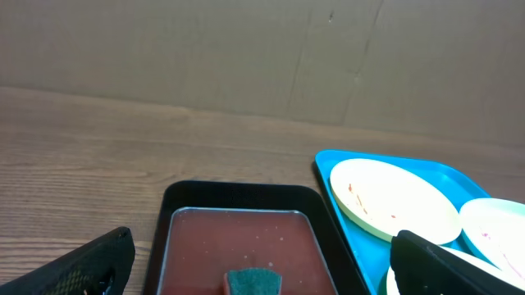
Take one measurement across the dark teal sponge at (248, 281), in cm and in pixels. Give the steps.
Real span ≈ 5.0 cm
Opposite edges: (224, 281), (280, 281)
Span in the image = 280 - 224 = 56 px
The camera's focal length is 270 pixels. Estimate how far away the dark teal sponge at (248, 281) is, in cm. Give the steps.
Depth = focal length · real span / span in the image = 270 · 5.0 / 56 = 24.1 cm
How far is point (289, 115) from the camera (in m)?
0.628
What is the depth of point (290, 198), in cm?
34.6
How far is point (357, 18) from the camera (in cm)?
54.1
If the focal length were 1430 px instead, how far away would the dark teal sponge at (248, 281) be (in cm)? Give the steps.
Depth = focal length · real span / span in the image = 1430 · 5.0 / 56 = 127.7 cm
